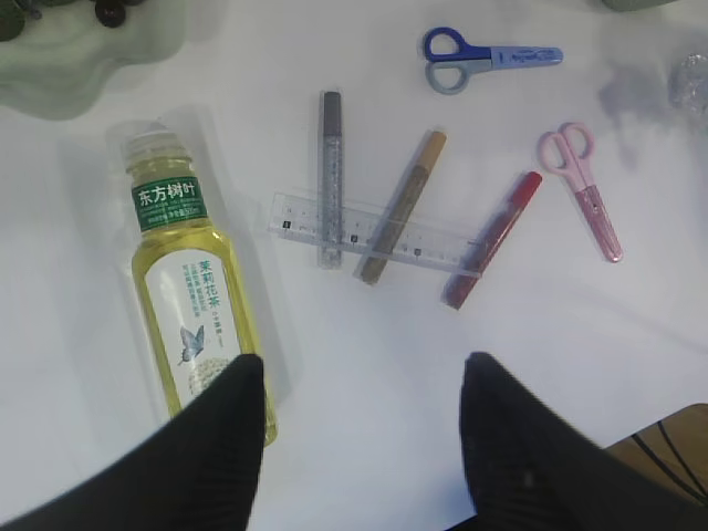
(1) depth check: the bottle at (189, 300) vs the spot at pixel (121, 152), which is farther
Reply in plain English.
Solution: Of the bottle at (189, 300) and the spot at pixel (121, 152), the more distant from the viewpoint is the spot at pixel (121, 152).
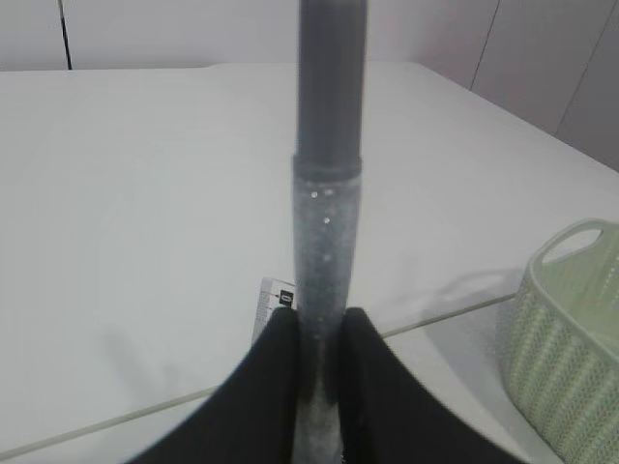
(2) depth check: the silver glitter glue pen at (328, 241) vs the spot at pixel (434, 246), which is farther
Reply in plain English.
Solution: Of the silver glitter glue pen at (328, 241) and the spot at pixel (434, 246), the more distant from the viewpoint is the spot at pixel (434, 246).
